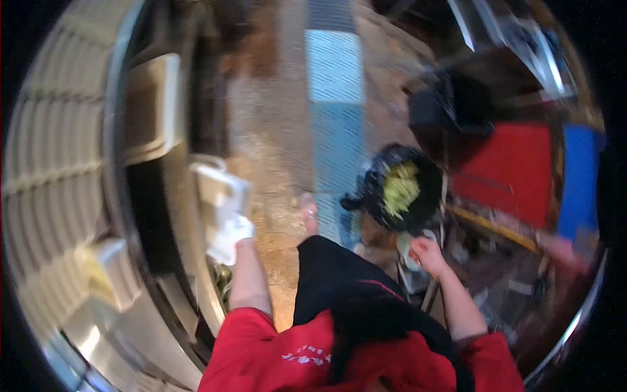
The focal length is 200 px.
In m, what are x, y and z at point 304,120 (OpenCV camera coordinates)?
(-0.010, -0.392, 0.977)

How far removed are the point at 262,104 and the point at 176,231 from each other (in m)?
0.724

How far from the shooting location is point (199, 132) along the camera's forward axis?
871 millimetres

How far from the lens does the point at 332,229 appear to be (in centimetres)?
111.4

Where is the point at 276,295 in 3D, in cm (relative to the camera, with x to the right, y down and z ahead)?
(-19.6, 63.8, 119.2)

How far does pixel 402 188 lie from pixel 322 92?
0.629 m

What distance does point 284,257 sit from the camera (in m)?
1.125

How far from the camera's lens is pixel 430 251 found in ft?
1.308

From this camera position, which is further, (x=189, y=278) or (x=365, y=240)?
(x=365, y=240)

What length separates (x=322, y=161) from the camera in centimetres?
104.4

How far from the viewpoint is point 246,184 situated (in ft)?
1.918

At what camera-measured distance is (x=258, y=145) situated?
0.980 metres

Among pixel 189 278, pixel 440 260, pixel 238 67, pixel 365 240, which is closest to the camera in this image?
pixel 440 260

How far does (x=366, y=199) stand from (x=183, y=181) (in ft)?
2.159

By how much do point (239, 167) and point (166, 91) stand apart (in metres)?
0.636

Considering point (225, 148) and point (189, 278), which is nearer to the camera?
point (189, 278)

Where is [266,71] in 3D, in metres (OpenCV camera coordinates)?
(-0.212, -0.660, 0.888)

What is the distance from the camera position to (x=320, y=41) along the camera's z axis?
0.852 m

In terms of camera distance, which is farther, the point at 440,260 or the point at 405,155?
the point at 405,155

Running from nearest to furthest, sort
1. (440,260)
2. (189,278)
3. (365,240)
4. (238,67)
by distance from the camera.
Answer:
(440,260) → (189,278) → (238,67) → (365,240)

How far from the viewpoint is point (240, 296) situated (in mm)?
351

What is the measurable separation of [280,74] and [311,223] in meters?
0.808

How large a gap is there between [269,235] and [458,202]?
1.142 metres
